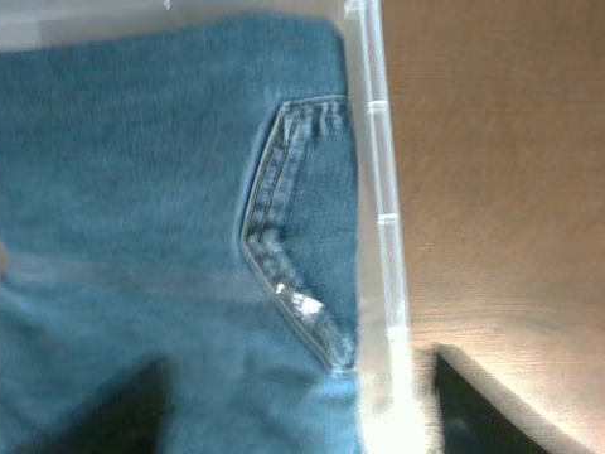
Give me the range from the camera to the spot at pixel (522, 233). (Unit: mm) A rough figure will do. 330
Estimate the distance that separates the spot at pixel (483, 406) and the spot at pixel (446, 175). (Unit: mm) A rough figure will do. 276
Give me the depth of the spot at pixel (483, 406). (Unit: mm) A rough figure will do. 73
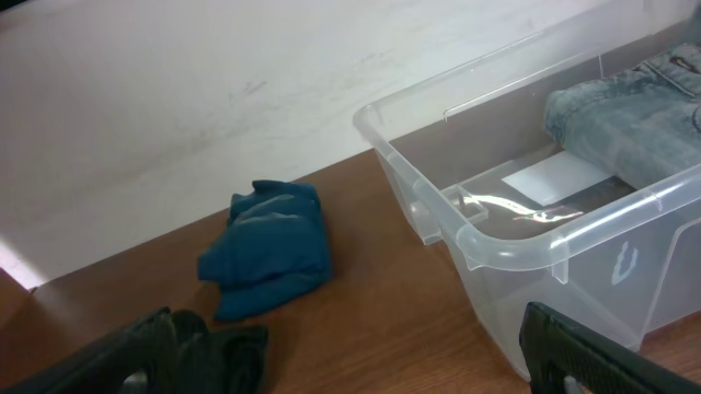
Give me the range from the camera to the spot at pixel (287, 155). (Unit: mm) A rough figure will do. 625
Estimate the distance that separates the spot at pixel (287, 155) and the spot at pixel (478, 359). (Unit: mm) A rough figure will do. 465
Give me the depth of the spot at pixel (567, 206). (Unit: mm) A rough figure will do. 342
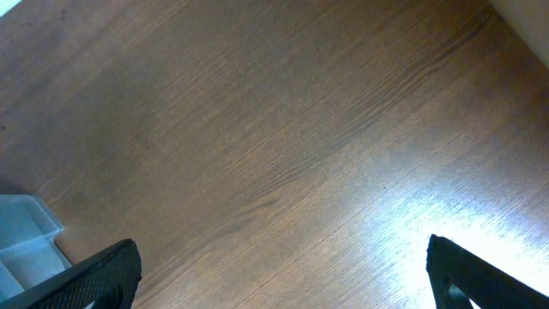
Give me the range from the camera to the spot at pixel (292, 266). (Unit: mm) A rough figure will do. 345
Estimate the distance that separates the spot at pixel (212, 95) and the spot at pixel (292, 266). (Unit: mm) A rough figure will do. 239
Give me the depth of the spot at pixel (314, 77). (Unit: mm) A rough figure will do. 357
